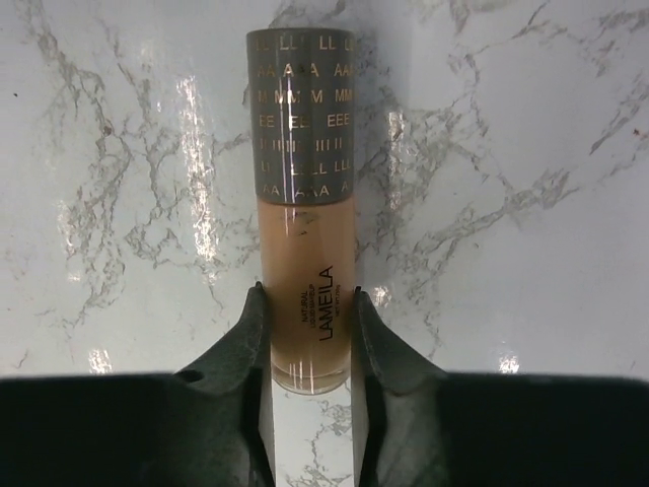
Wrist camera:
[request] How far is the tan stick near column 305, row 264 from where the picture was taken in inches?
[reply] 4.8in.
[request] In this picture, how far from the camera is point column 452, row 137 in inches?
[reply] 5.3in.
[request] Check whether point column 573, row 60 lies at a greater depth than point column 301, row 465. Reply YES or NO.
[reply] NO.
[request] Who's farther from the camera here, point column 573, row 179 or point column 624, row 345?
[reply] Point column 624, row 345.
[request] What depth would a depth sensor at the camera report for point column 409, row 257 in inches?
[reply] 6.0in.
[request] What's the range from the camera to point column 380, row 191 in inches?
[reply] 5.6in.
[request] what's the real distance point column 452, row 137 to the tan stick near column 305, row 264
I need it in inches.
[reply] 2.6in.
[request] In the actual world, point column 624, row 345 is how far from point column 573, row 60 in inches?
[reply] 4.6in.
